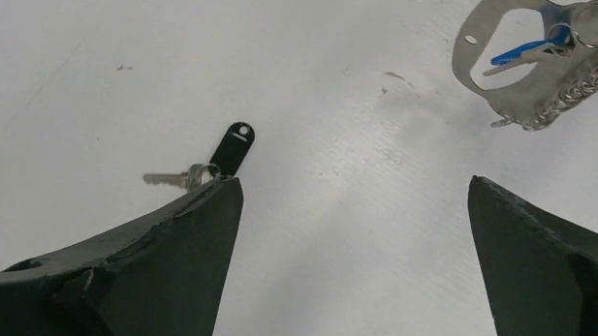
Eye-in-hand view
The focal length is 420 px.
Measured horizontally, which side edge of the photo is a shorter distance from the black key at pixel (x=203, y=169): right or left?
left

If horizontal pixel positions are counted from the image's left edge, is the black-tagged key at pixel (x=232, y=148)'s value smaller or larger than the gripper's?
smaller

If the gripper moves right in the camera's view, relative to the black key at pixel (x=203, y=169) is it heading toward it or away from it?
away from it

